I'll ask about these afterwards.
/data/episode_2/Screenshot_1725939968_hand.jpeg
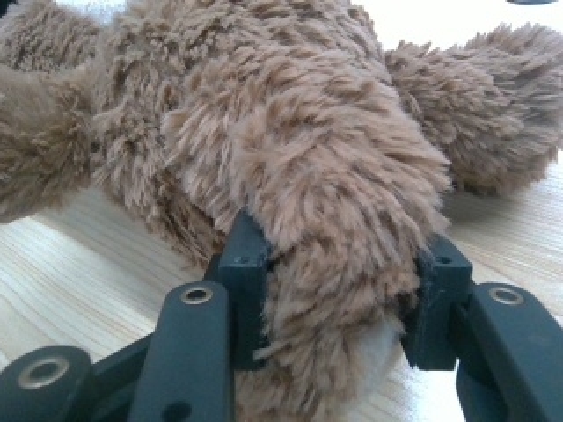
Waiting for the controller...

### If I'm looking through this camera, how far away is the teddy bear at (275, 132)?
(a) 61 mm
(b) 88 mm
b

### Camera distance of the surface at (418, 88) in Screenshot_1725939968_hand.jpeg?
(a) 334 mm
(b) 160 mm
b

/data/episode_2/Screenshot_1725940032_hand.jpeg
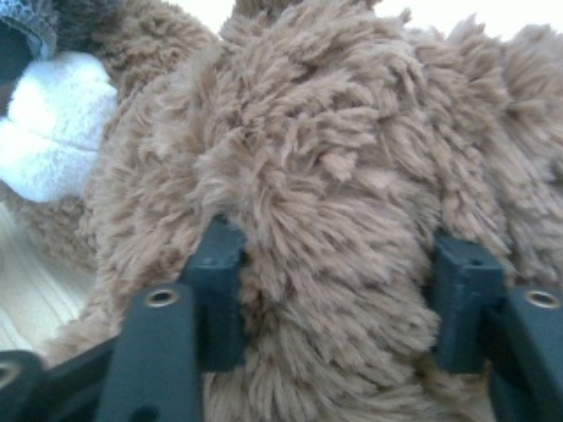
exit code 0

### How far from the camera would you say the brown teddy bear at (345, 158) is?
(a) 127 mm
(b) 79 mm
b

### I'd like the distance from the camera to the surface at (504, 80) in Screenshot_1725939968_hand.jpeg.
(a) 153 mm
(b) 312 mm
a

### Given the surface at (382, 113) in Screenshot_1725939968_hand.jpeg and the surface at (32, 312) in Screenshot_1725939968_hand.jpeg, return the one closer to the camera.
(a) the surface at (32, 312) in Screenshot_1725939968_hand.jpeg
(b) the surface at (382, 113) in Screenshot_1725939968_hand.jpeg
b

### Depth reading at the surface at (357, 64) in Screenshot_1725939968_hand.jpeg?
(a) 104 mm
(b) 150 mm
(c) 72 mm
a

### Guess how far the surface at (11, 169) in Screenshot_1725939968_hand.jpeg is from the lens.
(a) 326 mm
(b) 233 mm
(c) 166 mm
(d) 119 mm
d

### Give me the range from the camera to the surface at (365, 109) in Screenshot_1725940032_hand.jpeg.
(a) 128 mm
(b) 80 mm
b

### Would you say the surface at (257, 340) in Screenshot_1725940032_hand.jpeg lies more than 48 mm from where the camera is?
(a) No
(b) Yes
b

